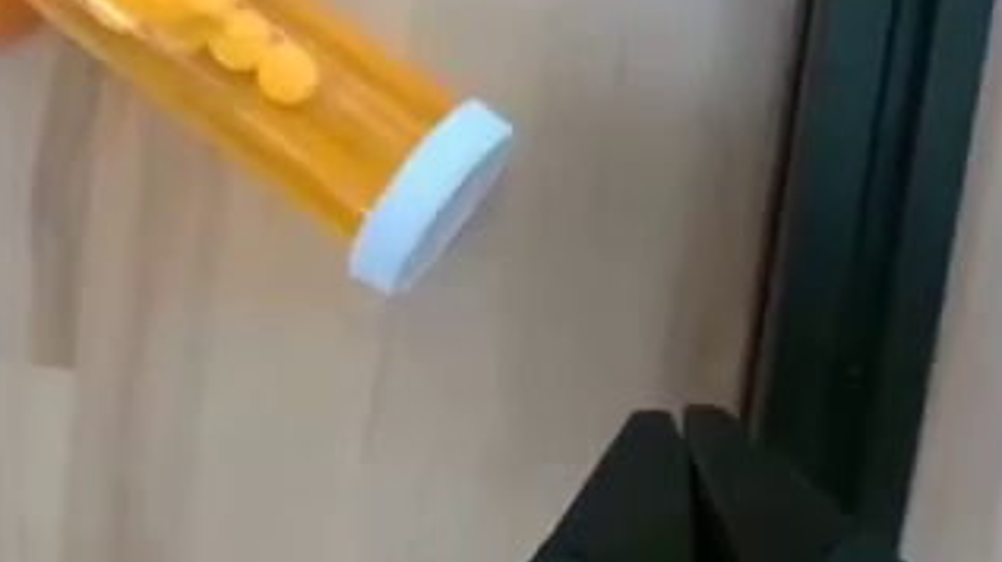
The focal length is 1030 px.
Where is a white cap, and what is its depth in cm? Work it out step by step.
Location: (450, 168)
Edge pixels: (363, 284), (494, 113)
Apparent span = sqrt((494 - 363)**2 + (284 - 113)**2) = 215 px
True span ~ 2.6 cm
Distance = focal length * true span / apparent span = 1030 * 2.6 / 215 = 12.5 cm
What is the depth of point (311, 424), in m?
0.149
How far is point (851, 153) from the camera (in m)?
0.126
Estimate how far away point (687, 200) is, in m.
0.143
